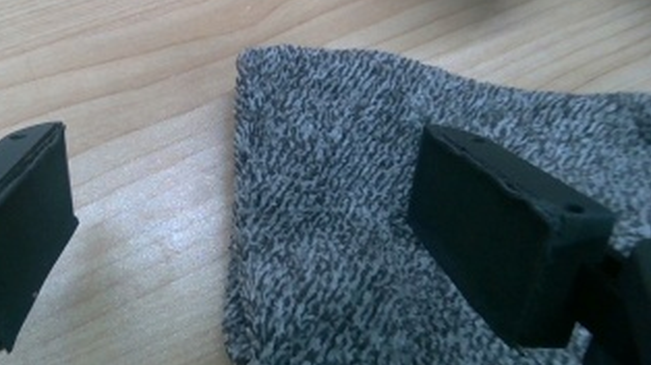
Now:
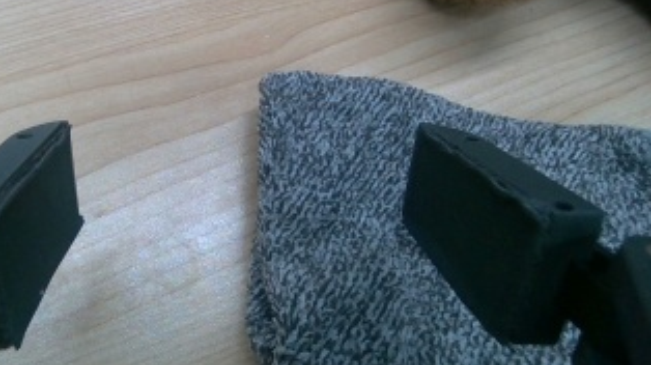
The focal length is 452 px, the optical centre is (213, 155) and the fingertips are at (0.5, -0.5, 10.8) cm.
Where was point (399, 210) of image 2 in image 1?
[394, 200]
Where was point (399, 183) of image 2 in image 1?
[392, 167]
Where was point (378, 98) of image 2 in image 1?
[367, 72]
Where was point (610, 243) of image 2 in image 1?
[629, 232]
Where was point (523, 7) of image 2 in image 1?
out of view
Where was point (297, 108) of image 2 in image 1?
[277, 88]
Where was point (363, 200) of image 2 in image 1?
[352, 187]
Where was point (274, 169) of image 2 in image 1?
[251, 156]
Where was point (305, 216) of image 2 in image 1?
[286, 209]
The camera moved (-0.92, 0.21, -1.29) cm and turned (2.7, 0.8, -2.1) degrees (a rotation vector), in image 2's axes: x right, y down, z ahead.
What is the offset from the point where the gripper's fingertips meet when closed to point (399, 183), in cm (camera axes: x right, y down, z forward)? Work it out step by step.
Same point in image 1: (392, 167)
Lens distortion: small
Without the rotation = (392, 167) rotated by (-2.7, -0.8, 2.1) degrees = (384, 195)
Shift in x = 384 - 399 = -15 px
Pixels from centre = 384 - 213 = 171 px
Depth = (focal length * move right - pixels from centre * move ahead) / shift = (452 * (-0.92) - 171 * (-1.29)) / (-15) = (-415.84 - (-220.59)) / (-15) = -195.25 / (-15) = 13.0 cm
Right of the camera = (x - centre x) * depth / focal length = (399 - 213) * 13.0 / 452 = 5.3 cm
Down from the camera = (y - centre y) * depth / focal length = (183 - 155) * 13.0 / 452 = 0.8 cm
From the fingertips = (right, down, depth) - fingertips = (5.3, 0.8, 13.0) - (0.5, -0.5, 10.8) = (4.8, 1.3, 2.2) cm
Would the fingertips close on that exact spot? no
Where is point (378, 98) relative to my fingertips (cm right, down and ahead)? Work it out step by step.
Same point in image 1: (367, 72)
Lens distortion: small
Without the rotation = (367, 72) rotated by (-2.7, -0.8, 2.1) degrees = (361, 100)
Shift in x = 361 - 378 = -17 px
Pixels from centre = 361 - 213 = 148 px
Depth = (focal length * move right - pixels from centre * move ahead) / shift = (452 * (-0.92) - 148 * (-1.29)) / (-17) = (-415.84 - (-190.92)) / (-17) = -224.92 / (-17) = 13.2 cm
Right of the camera = (x - centre x) * depth / focal length = (378 - 213) * 13.2 / 452 = 4.8 cm
Down from the camera = (y - centre y) * depth / focal length = (98 - 155) * 13.2 / 452 = -1.7 cm
From the fingertips = (right, down, depth) - fingertips = (4.8, -1.7, 13.2) - (0.5, -0.5, 10.8) = (4.3, -1.2, 2.4) cm
Would the fingertips close on that exact spot? no
